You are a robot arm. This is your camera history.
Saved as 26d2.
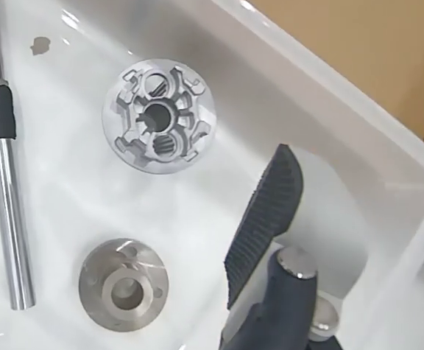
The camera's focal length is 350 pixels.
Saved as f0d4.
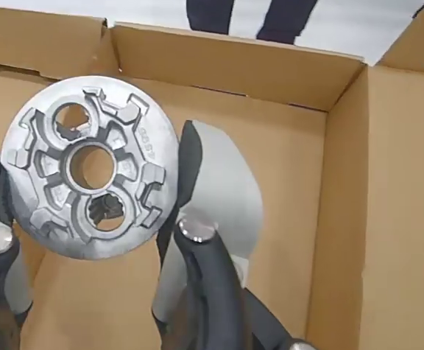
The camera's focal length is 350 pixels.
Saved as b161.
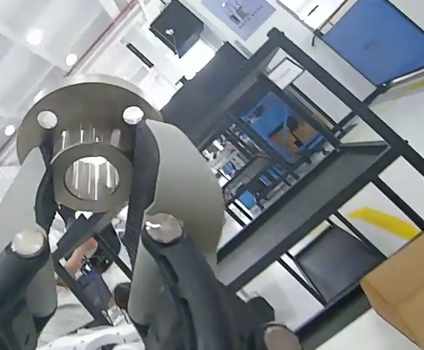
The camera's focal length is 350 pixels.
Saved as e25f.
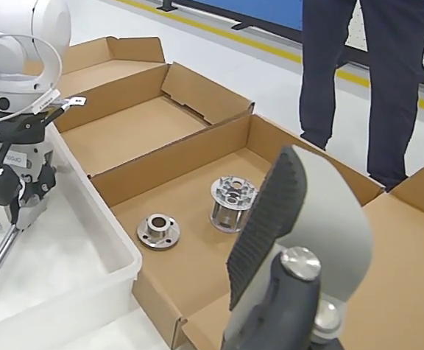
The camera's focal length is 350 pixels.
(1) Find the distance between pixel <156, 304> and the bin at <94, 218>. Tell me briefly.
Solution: Somewhere around 4.6 in.
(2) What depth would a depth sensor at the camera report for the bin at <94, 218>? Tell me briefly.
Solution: Somewhere near 15.8 in.
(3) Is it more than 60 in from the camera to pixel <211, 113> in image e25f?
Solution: No
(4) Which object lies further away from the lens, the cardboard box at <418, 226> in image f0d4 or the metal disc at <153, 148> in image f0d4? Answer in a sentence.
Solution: It would be the cardboard box.
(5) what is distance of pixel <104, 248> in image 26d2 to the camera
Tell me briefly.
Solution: About 8.6 in.
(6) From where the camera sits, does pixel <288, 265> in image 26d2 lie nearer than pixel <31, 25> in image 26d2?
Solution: Yes
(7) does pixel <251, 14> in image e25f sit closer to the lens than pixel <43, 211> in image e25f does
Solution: No
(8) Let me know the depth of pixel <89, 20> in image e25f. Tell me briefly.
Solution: Depth: 101.8 in.
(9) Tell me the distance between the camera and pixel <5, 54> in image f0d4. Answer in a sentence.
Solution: I'd say 13.3 in.
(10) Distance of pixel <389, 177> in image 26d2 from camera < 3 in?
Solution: No
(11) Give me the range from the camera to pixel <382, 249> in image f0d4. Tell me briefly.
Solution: 9.9 in, roughly.
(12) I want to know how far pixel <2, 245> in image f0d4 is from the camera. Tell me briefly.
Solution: Maybe 3.0 in.
